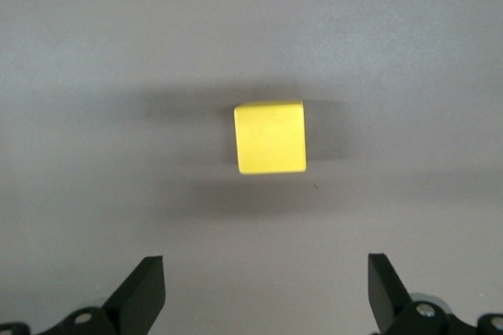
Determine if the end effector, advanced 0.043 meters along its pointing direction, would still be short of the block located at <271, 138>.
yes

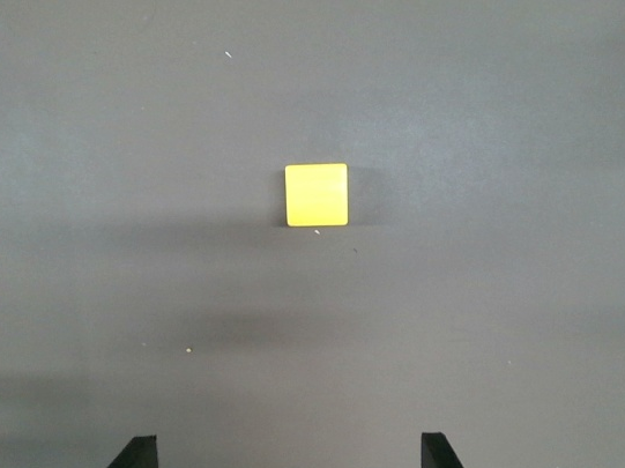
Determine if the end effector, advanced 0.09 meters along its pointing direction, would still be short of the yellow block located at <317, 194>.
yes

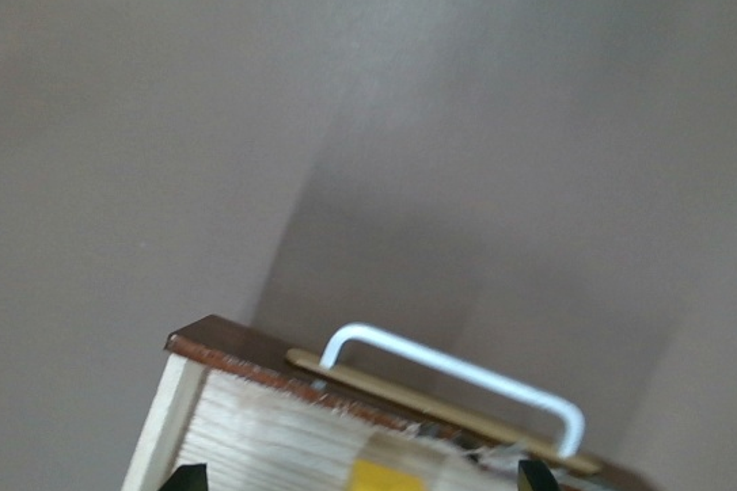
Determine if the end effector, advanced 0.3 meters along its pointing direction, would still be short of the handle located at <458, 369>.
no

